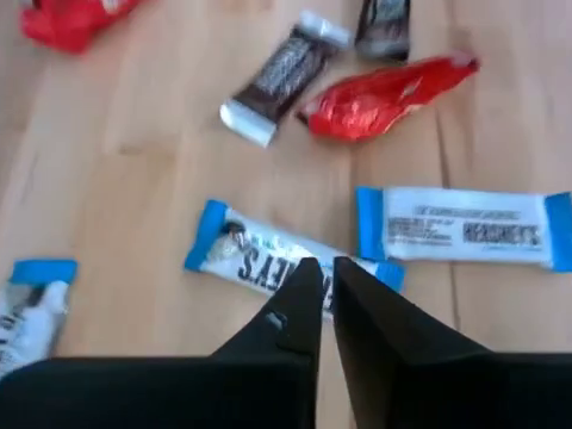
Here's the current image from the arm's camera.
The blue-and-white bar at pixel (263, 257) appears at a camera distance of 6.8 in.
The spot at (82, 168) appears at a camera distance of 8.0 in.
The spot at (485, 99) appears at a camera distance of 7.5 in.
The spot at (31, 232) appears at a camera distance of 7.6 in.
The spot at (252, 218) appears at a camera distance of 7.2 in.
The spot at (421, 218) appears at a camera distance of 6.4 in.
